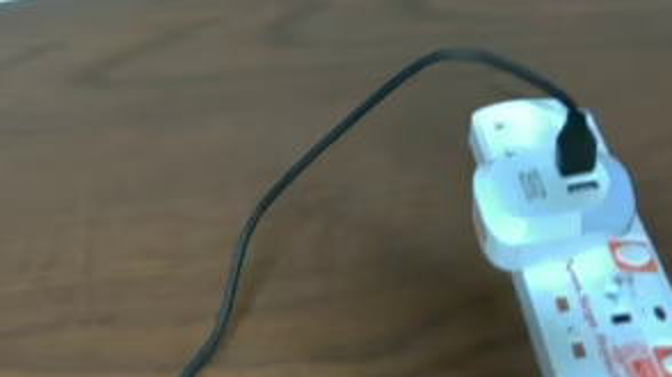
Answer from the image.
Query: Camera-to-surface at x=533, y=195 range?
Result: That's 34.0 centimetres.
Query: How far into the scene is the surface at x=373, y=115, counting from the camera?
Result: That's 45.9 centimetres.
Query: Taking depth into account, what's the distance between the surface at x=133, y=138 and the surface at x=389, y=163?
Result: Somewhere around 16.5 centimetres.
Query: What depth does the camera see the surface at x=389, y=163 at?
Result: Its depth is about 43.5 centimetres.
Query: Estimate how far the surface at x=10, y=58 lies from the surface at x=14, y=129 in the physical scene.
Result: Close to 7.7 centimetres.
Query: The surface at x=14, y=129 is how far from the camera?
Result: Roughly 48.4 centimetres from the viewpoint.
Query: Who's farther from the camera here, the surface at x=414, y=371 or the surface at x=133, y=138?
Result: It's the surface at x=133, y=138.
